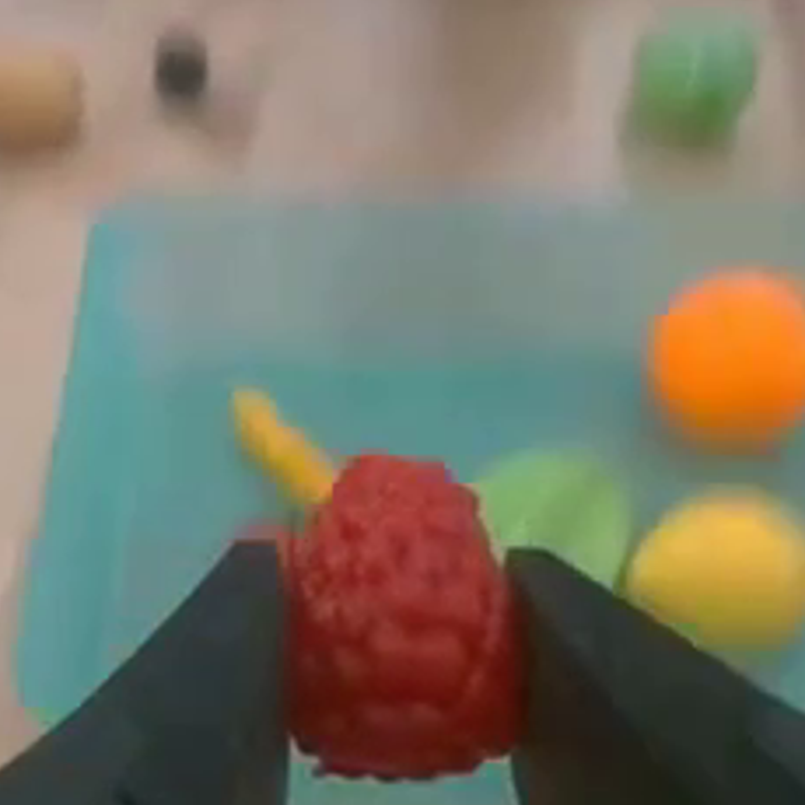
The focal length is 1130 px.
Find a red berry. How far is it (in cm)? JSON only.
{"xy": [390, 617], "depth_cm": 9.5}
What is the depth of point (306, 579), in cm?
10.0
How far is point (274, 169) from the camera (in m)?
0.486
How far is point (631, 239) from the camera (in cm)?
37.7
